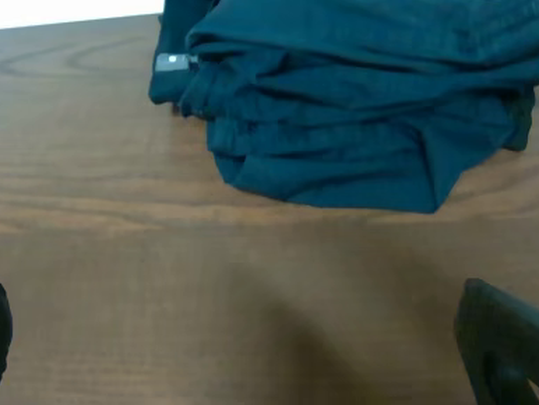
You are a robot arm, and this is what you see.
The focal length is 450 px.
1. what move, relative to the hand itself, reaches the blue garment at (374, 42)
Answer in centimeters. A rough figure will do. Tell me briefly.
Approximately 10 centimeters right, 1 centimeter up and 24 centimeters forward.
